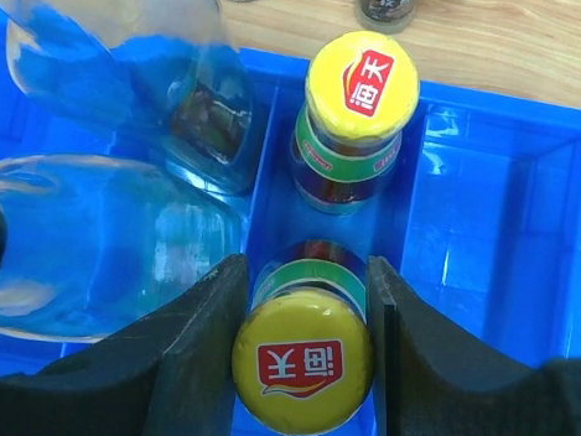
Input: Ranking pixel (x=387, y=81) and pixel (x=196, y=367) by distance from the camera, which comes out farther?
Output: pixel (x=387, y=81)
Input: Find how much deeper pixel (x=285, y=161) is than pixel (x=416, y=343) in this image.
Output: 24.5 centimetres
Input: How much distance separates the camera from pixel (x=465, y=55)?
Output: 34.6 centimetres
Input: Pixel (x=171, y=393) and pixel (x=387, y=81): distance?
Output: 10.5 centimetres
Input: is the camera less than 5 centimetres away from pixel (x=164, y=395)
Answer yes or no.
Output: no
Input: From where this photo was taken, how far away is pixel (x=171, y=393)?
Output: 7.8 centimetres
